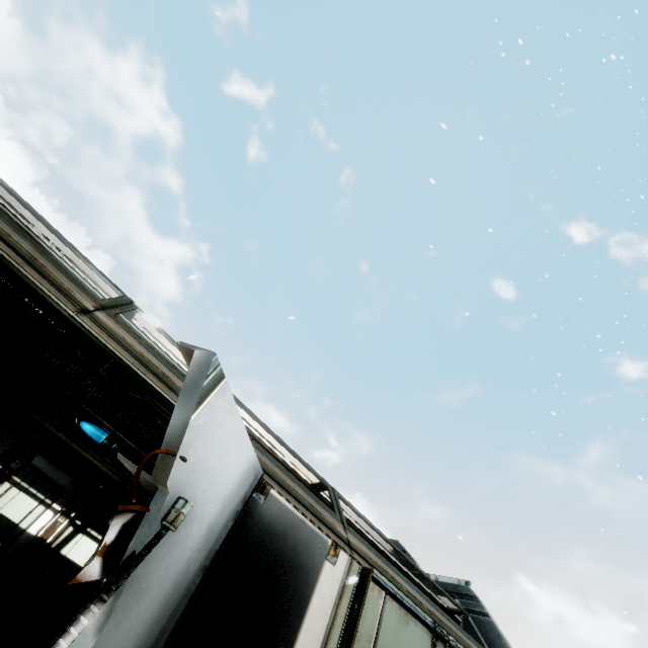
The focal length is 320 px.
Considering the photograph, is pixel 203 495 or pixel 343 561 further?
pixel 343 561

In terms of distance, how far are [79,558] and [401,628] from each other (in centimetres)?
860

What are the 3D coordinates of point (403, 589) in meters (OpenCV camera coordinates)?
(0.97, 3.23, 3.94)

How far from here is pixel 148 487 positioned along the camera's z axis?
6.59ft

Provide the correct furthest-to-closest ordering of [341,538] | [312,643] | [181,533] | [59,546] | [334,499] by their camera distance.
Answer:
[59,546]
[334,499]
[341,538]
[312,643]
[181,533]

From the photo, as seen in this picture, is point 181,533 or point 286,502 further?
point 286,502

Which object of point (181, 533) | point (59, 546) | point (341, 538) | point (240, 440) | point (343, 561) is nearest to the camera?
point (181, 533)

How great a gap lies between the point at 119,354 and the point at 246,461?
1351mm

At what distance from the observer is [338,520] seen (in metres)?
3.91

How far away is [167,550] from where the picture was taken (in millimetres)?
1938

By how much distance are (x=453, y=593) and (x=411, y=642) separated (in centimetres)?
356

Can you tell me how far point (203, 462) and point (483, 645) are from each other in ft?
19.9

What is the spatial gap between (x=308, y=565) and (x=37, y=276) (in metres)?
3.40

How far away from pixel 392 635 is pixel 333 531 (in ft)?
3.27

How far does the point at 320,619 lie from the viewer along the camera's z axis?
2852mm

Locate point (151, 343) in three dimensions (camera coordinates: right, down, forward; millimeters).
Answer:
(-2269, 259, 4258)

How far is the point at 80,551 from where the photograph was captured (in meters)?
7.91

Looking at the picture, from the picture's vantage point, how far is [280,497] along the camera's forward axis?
303 cm

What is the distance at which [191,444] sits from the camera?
6.46ft

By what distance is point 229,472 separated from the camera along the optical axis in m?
2.40

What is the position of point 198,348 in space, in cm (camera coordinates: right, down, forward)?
(-79, 16, 206)

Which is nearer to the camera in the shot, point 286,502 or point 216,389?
point 216,389

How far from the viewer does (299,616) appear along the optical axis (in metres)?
2.75
